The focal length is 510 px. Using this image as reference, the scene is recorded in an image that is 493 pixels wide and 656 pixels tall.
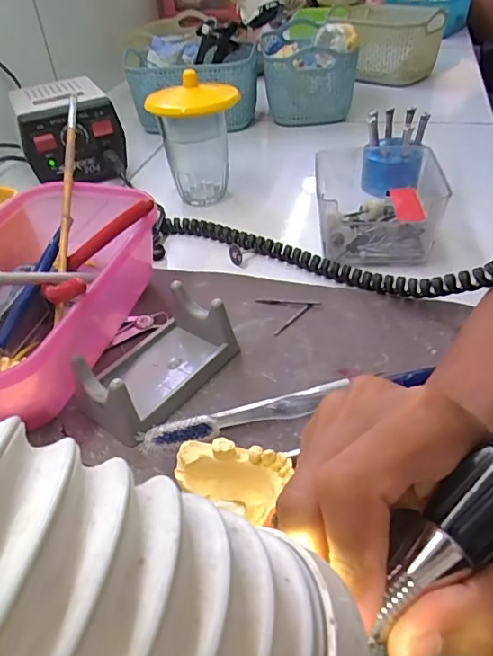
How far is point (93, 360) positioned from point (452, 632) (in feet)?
0.85

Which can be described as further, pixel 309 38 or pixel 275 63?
pixel 309 38

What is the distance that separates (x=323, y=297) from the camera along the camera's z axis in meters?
0.37

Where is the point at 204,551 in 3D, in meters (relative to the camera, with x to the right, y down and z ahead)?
(-0.008, 0.044, 0.099)

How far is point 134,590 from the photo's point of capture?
86 mm

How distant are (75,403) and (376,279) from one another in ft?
0.73

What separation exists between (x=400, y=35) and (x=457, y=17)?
365 millimetres

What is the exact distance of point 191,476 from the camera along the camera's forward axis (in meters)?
0.24

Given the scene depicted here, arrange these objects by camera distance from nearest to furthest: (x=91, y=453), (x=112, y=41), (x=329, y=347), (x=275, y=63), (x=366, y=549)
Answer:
(x=366, y=549) < (x=91, y=453) < (x=329, y=347) < (x=275, y=63) < (x=112, y=41)

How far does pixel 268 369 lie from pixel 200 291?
0.332 ft

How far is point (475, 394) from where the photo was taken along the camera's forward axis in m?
0.24

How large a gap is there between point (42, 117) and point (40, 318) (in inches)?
9.94

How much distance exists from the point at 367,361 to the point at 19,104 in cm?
45.8

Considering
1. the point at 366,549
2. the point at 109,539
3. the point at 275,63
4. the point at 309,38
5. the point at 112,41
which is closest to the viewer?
the point at 109,539

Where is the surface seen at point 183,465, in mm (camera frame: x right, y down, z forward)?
(-29, 65, 239)

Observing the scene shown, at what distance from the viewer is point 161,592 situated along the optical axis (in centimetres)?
8.5

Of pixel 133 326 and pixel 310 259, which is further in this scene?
pixel 310 259

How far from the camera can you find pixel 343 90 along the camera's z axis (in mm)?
611

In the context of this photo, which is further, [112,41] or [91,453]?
[112,41]

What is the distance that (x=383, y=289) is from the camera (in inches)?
14.46

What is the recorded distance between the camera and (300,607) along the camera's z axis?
107 millimetres

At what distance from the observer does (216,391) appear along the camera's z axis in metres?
0.31

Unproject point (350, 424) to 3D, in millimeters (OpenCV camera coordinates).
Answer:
(35, 33, 173)
